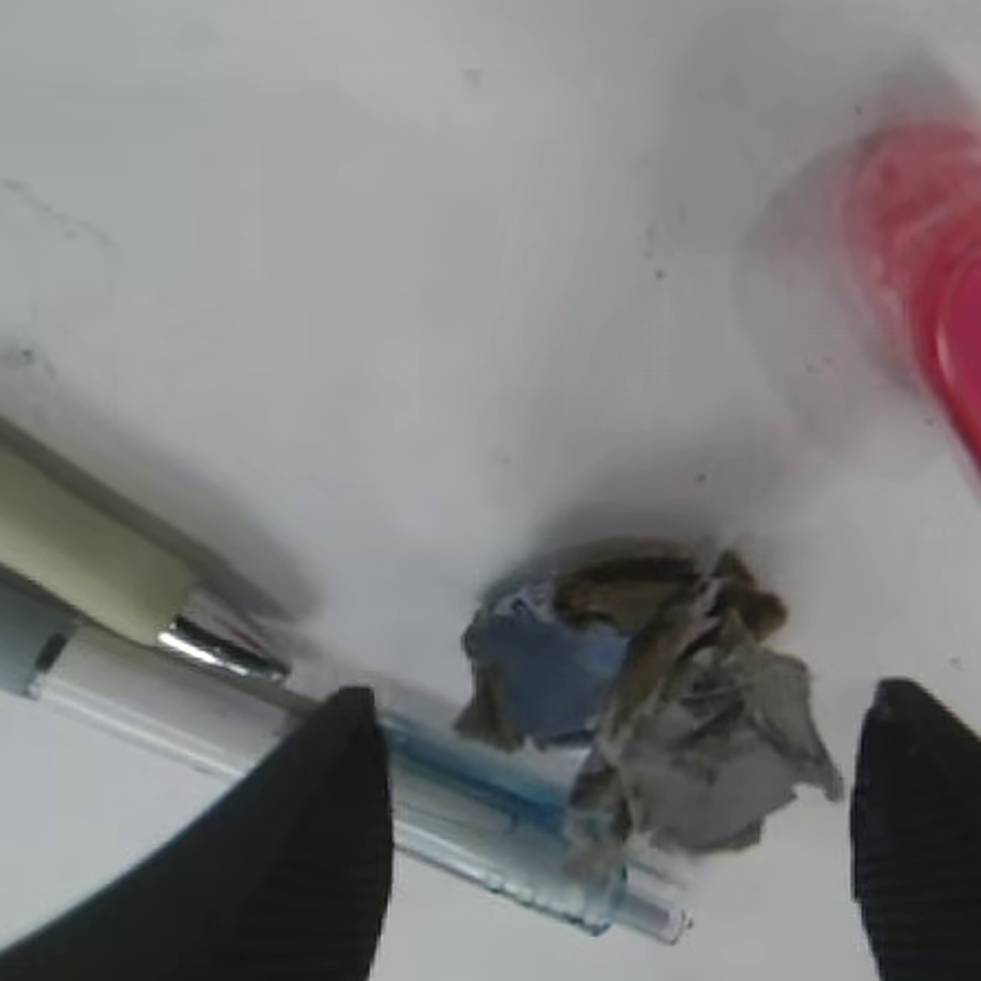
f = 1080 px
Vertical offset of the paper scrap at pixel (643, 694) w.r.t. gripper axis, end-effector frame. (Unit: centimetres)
0.3 centimeters up
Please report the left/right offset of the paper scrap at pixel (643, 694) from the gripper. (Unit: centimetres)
0.3 centimeters to the right
